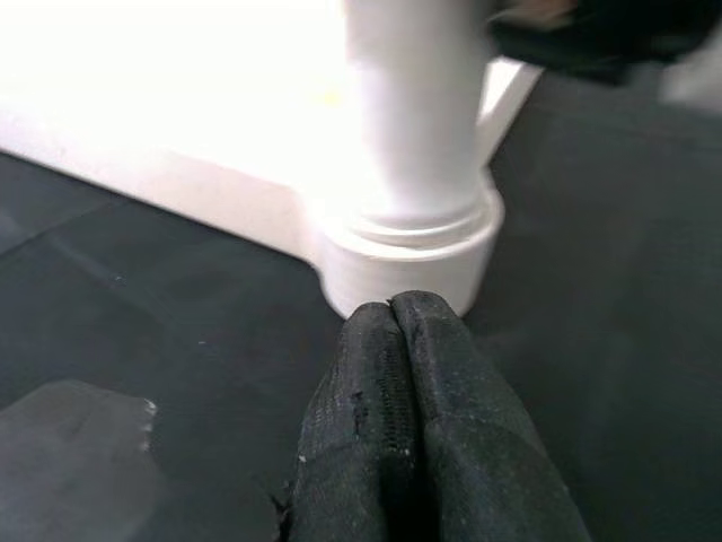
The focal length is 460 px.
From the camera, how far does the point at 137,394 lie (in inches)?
6.66

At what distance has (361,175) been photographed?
14.9 centimetres

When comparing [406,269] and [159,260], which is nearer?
[406,269]

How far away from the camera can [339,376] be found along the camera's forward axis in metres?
0.069

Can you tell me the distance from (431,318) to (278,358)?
0.115 m

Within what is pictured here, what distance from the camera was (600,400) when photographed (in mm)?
170

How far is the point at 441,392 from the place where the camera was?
2.54 inches

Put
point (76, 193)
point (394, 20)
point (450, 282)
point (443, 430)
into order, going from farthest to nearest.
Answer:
point (76, 193)
point (450, 282)
point (394, 20)
point (443, 430)

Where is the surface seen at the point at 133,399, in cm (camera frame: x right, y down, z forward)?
(-8.5, 4.7, 16.8)

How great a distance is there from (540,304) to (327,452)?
0.166 metres

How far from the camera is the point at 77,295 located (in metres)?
0.201

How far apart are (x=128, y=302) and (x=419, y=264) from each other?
13.0 centimetres

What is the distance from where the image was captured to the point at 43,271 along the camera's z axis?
210 millimetres

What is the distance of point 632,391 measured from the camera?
0.566 ft

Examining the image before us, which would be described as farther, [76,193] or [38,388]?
[76,193]

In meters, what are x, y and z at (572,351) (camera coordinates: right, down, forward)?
(0.084, 0.033, 0.185)

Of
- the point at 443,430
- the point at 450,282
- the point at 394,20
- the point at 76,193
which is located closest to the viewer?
the point at 443,430

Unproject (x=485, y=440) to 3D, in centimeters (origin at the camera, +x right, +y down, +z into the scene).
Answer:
(1.5, 2.2, 5.8)

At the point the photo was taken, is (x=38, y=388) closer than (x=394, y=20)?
No

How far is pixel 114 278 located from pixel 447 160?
6.25 inches

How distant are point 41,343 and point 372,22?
0.175m

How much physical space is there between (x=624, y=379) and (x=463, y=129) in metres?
0.116

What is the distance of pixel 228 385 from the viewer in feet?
0.565
